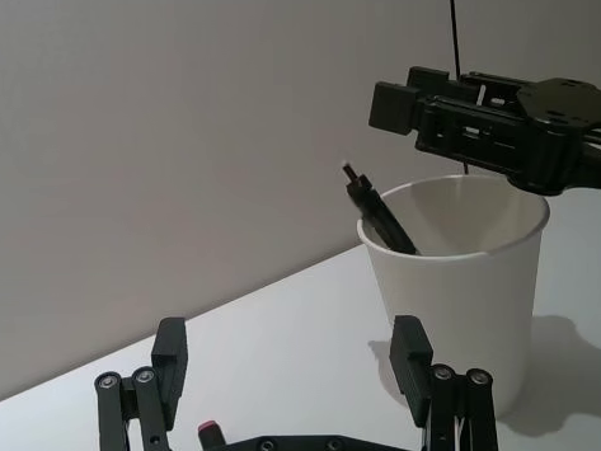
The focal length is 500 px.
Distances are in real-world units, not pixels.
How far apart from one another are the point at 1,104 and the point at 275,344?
24.9 cm

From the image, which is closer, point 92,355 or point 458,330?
point 458,330

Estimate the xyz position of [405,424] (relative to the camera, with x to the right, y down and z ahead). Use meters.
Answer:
(0.059, 0.112, 0.281)

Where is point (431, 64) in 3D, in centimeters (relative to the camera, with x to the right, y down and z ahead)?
(11.6, -14.4, 45.4)

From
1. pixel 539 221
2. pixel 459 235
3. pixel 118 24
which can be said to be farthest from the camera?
pixel 118 24

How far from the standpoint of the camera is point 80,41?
32.4cm

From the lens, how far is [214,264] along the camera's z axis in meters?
0.422

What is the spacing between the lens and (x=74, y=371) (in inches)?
15.46

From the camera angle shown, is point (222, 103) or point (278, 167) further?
point (278, 167)

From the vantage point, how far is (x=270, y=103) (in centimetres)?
39.8

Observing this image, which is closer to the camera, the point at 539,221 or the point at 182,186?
the point at 539,221

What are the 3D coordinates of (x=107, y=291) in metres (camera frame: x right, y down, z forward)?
(-0.153, 0.052, 0.387)

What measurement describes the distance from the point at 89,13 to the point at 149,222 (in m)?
0.153

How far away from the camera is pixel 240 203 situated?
0.415m

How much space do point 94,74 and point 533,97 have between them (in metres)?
0.272

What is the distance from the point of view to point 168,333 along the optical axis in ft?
0.515

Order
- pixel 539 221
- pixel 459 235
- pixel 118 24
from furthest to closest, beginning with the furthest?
pixel 118 24, pixel 459 235, pixel 539 221

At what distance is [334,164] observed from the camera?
44.3cm

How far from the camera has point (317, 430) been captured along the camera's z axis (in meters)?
0.291

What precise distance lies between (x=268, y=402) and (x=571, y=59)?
46.2cm

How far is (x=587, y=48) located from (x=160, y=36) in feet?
1.443

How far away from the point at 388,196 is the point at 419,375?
5.76 inches

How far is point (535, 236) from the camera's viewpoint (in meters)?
0.216
